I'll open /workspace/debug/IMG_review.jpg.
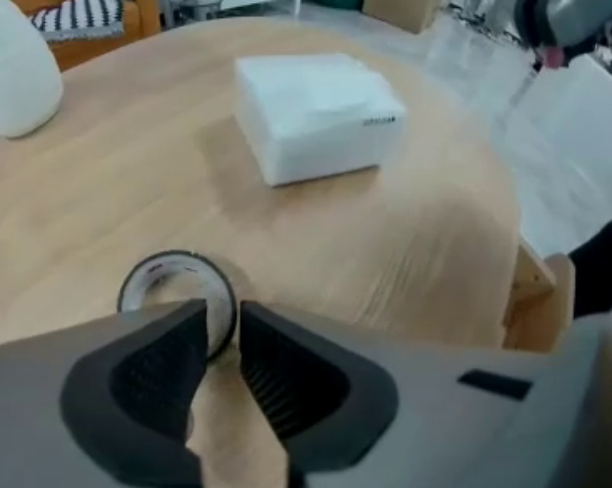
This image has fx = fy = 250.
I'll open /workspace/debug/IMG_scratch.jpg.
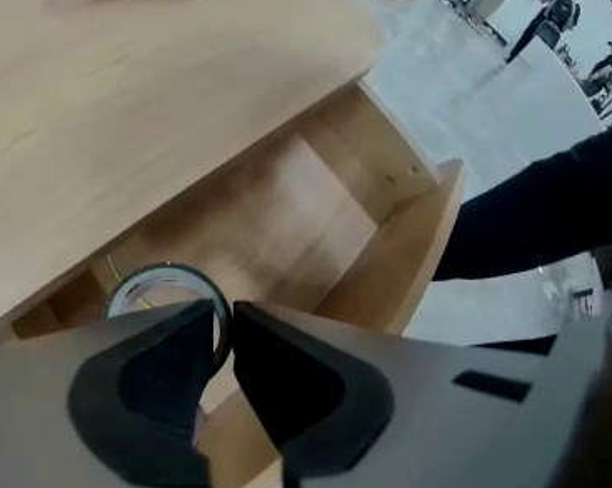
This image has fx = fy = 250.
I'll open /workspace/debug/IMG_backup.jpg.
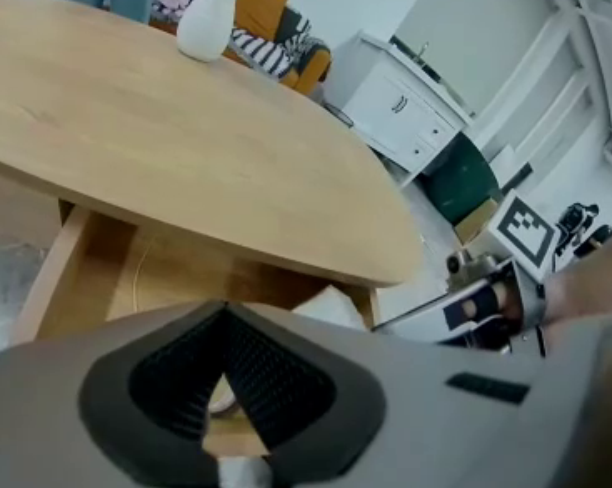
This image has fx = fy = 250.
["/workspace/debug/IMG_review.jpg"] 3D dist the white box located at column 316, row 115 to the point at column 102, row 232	6 inches
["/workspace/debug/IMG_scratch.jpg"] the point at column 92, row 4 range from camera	3 inches
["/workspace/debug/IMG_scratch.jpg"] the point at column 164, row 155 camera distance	3 inches
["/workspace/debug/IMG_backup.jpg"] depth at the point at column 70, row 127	5 inches
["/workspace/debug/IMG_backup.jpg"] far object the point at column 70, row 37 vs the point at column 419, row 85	the point at column 419, row 85
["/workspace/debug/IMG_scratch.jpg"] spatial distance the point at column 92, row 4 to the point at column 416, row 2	122 inches
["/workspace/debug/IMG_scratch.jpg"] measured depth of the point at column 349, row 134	11 inches
